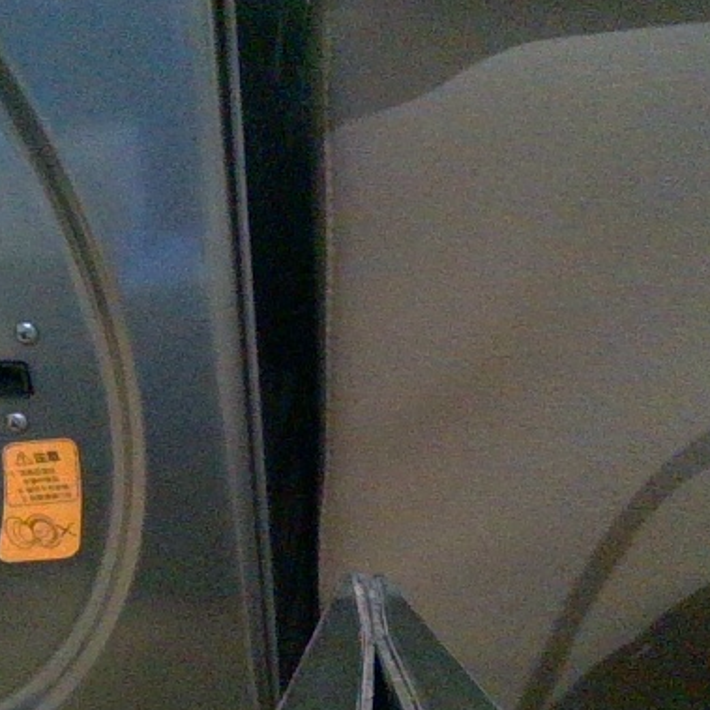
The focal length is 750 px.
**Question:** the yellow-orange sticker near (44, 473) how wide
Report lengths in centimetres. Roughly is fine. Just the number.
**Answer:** 3

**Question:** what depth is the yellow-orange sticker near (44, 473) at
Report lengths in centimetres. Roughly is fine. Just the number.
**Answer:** 29

